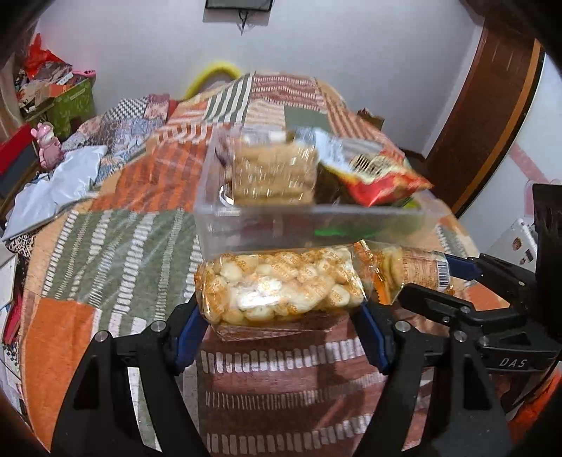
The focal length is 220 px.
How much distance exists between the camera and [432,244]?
26.4cm

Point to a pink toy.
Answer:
(48,144)

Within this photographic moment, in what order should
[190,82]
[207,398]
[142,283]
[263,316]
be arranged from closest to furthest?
1. [263,316]
2. [207,398]
3. [142,283]
4. [190,82]

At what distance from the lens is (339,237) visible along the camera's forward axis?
186 millimetres

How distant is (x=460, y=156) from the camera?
1.446 m

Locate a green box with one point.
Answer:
(70, 102)

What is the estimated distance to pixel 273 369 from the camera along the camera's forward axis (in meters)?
0.135

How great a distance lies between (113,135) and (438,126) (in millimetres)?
2660

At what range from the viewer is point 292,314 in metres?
0.082

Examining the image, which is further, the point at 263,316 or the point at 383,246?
the point at 383,246

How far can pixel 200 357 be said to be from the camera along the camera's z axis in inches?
5.26

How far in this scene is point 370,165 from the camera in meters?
0.203

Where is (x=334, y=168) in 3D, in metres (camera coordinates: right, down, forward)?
(0.045, -0.050, 0.177)

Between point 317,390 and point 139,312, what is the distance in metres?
0.158

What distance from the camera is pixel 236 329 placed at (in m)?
0.086

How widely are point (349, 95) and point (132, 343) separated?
72.51 inches

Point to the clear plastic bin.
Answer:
(266, 225)

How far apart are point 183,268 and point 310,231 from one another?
12.0cm

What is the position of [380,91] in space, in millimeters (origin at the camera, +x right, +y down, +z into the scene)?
(816, -1125, 1400)

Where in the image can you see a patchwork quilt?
(122, 239)

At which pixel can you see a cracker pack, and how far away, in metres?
(273, 176), 0.132 metres

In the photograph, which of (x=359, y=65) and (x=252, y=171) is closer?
(x=252, y=171)
